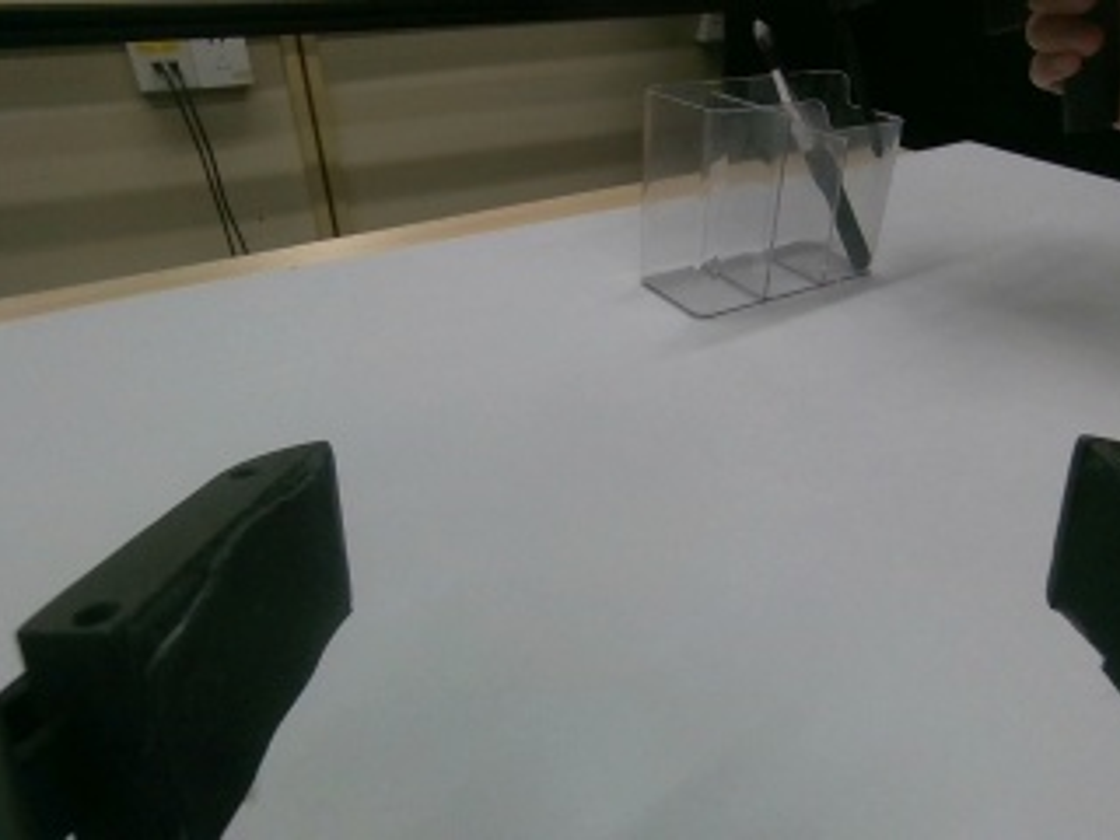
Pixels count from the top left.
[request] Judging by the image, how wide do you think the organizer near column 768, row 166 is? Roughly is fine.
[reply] It measures about 13 centimetres.
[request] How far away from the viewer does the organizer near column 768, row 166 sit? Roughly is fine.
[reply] I'd say 35 centimetres.
